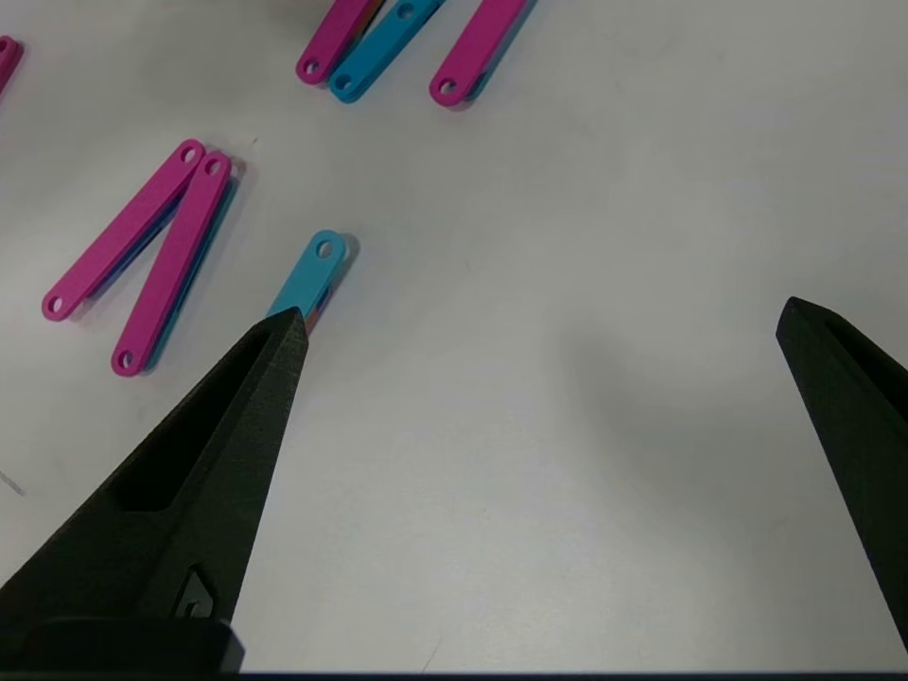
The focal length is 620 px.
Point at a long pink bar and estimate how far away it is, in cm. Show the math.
Location: (118, 239)
Opposite edges: (48, 318), (202, 145)
Apparent size = √((202 − 48)² + (318 − 145)²) = 232 px
Physical size ≈ 12.9 cm
Distance from the camera = focal length × physical size / apparent size = 620 × 12.9 / 232 = 34.5 cm
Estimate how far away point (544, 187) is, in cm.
29.1
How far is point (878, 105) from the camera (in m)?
0.26
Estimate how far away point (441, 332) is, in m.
0.29
